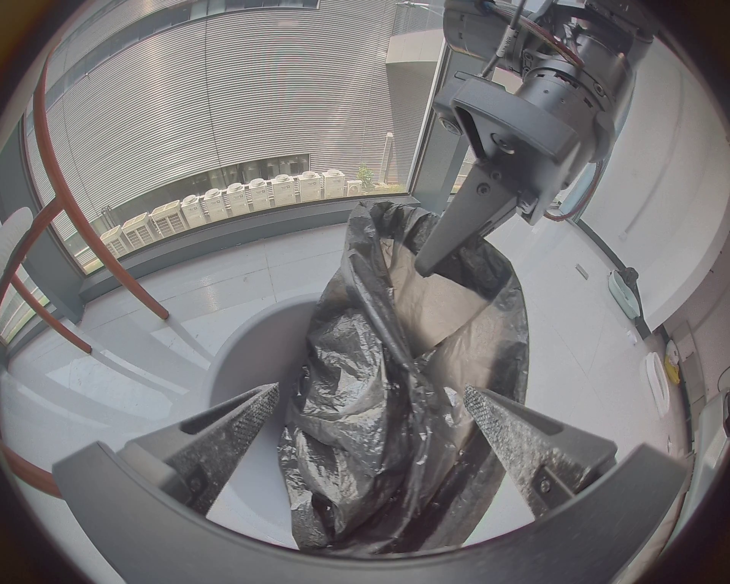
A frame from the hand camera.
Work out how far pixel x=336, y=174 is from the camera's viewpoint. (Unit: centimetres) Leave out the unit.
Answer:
63.7
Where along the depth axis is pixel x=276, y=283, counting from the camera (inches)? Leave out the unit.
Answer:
19.6
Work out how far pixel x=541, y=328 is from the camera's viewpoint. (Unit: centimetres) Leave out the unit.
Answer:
51.5
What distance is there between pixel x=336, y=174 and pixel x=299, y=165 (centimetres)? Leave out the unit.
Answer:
13.6
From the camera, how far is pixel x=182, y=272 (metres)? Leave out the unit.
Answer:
0.468
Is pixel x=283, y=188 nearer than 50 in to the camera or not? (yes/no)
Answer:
Yes
